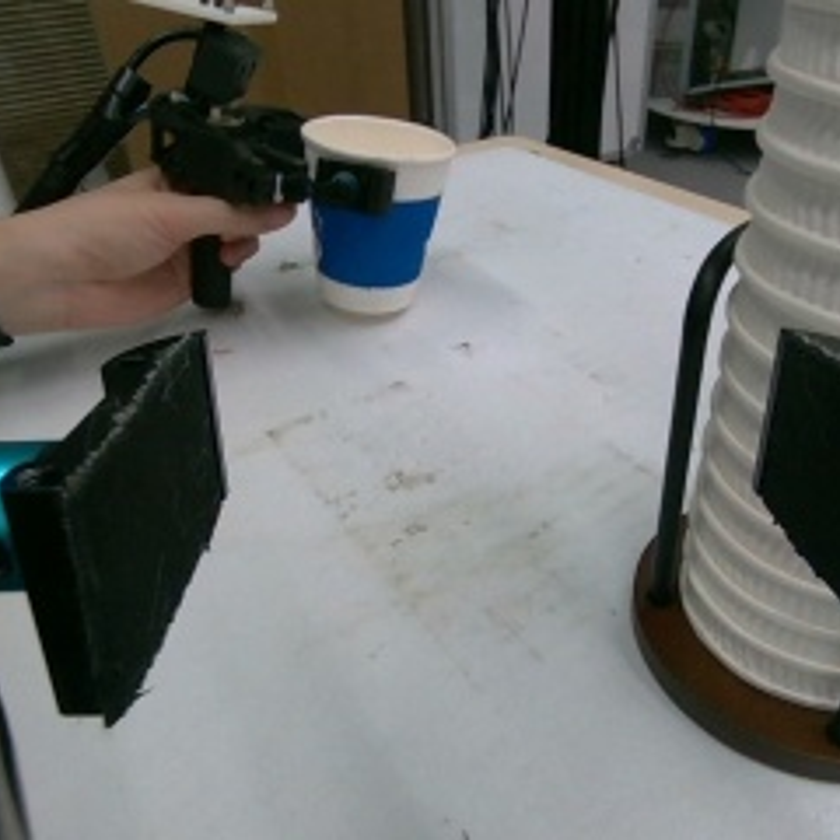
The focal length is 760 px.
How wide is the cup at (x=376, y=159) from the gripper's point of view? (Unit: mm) 66 millimetres.
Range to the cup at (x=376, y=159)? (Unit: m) 0.374 metres.
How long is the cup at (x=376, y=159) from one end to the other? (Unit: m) 0.108 metres.
